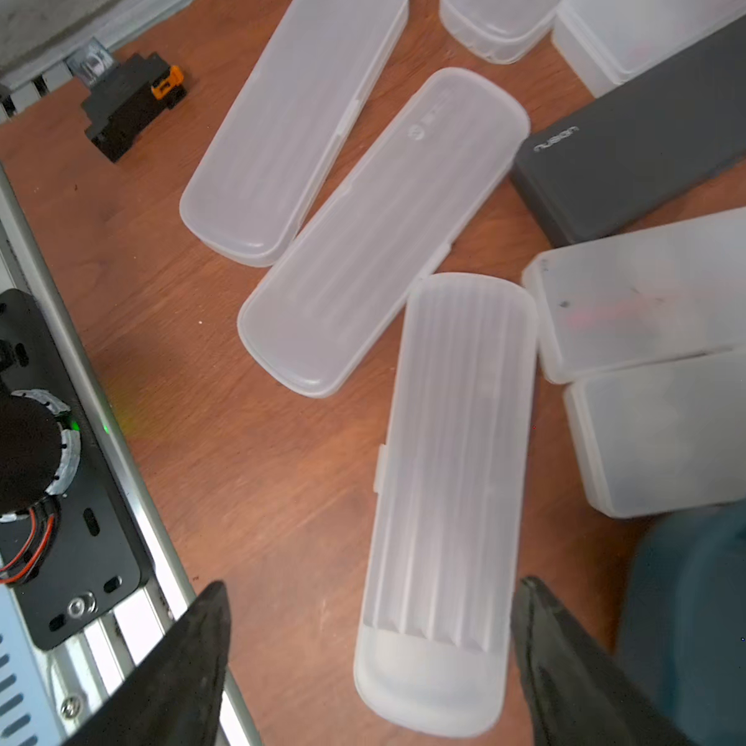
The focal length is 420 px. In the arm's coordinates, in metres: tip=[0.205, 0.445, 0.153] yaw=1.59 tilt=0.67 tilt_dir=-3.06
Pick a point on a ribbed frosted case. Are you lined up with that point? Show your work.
Ribbed frosted case: at (453, 453)
Going straight down, the gripper lands at: (390, 520)
Offset right in the image ≈ 0.036 m
Offset up in the image ≈ 0.034 m
Image right, in the arm's axes = (cos(yaw), sin(yaw)) = (cos(1.59), sin(1.59)) = (-0.019, 1.000)
Image up, in the arm's axes = (-sin(yaw), cos(yaw)) = (-1.000, -0.019)
Move = offset right × image right + offset up × image up = 0.036 × (-0.019, 1.000) + 0.034 × (-1.000, -0.019) = (-0.035, 0.035) m
Goal = tip + move = (0.205, 0.445) + (-0.035, 0.035) = (0.170, 0.480) m
Distance to move = √((-0.035)² + 0.035²) = 0.049 m
Lined up (within 0.02 m)? 0.049 ≥ 0.02, so no
